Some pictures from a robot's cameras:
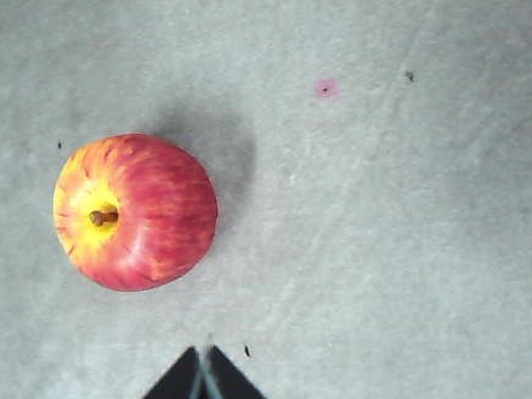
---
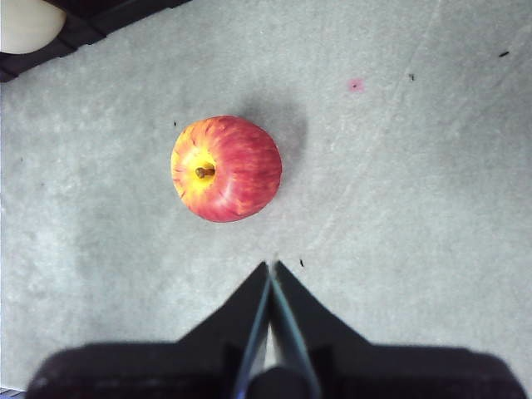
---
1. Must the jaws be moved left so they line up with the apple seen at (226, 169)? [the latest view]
yes
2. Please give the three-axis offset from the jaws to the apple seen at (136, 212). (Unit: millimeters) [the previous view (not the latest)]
Looks like 29 millimetres left, 4 millimetres up and 110 millimetres forward.
